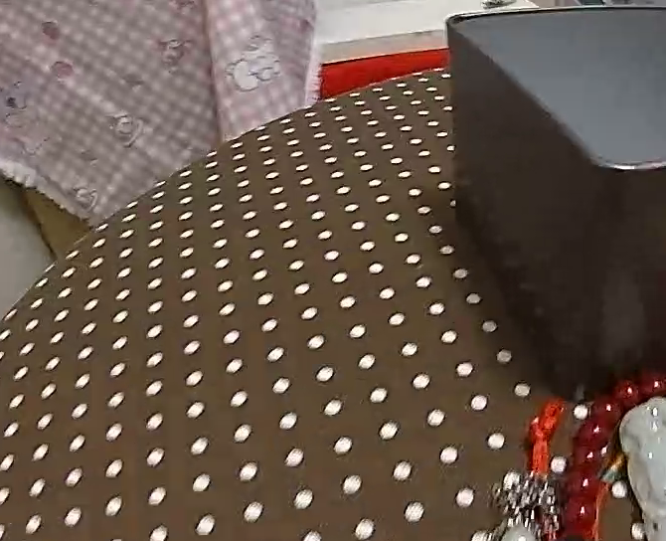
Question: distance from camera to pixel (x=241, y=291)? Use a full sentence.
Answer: Pixel (x=241, y=291) has a depth from the camera of 0.191 meters.

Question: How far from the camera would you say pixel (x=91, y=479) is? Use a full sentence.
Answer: The range from the camera to pixel (x=91, y=479) is 0.142 meters.

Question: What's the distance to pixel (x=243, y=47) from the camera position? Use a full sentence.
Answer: The depth of pixel (x=243, y=47) is 0.779 meters.

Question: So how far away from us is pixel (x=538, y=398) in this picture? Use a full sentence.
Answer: Pixel (x=538, y=398) lies at roughly 0.145 meters from the camera.

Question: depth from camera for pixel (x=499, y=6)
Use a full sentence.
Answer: The range from the camera to pixel (x=499, y=6) is 1.354 meters.

